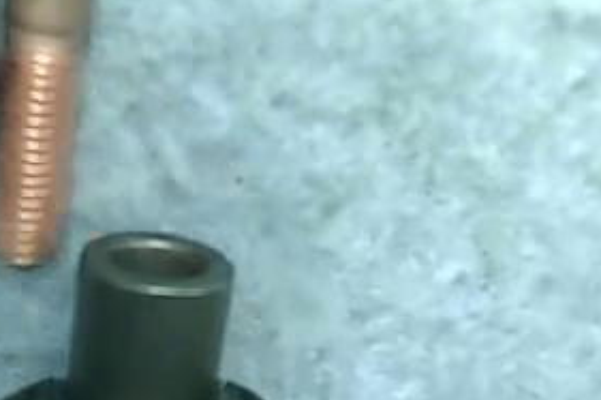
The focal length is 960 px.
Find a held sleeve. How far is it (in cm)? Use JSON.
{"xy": [152, 328], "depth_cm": 10.4}
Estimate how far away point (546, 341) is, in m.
0.13
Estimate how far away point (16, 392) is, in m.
0.12
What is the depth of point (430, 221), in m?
0.12
